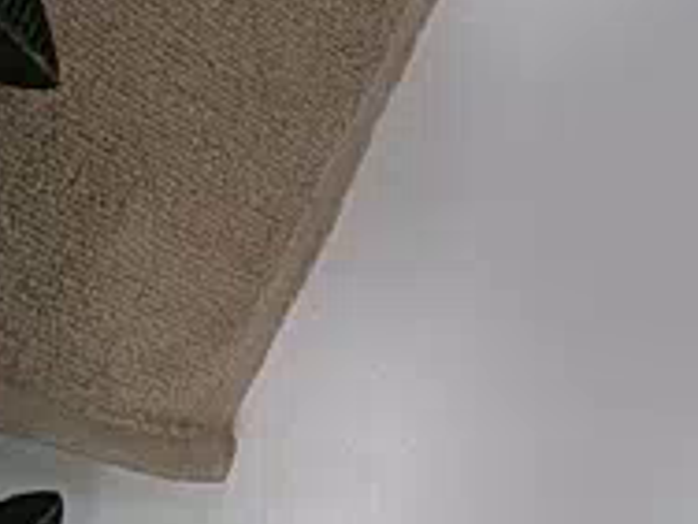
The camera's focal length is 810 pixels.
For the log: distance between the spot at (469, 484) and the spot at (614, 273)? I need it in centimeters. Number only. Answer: 10
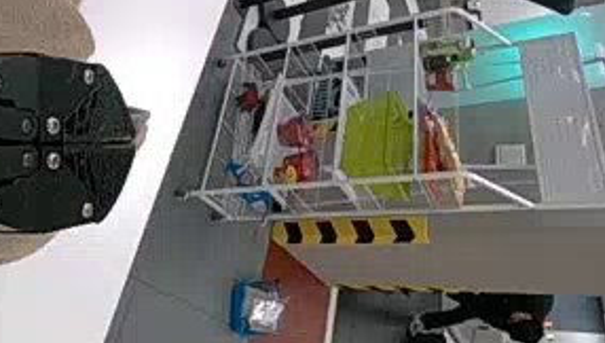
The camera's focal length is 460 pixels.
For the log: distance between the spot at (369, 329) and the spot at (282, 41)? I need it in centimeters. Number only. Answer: 231
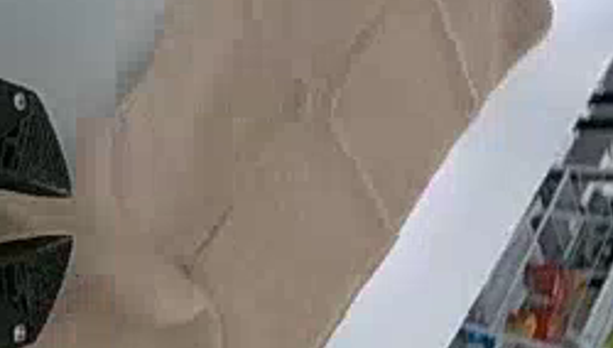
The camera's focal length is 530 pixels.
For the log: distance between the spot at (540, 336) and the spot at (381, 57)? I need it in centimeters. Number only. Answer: 144
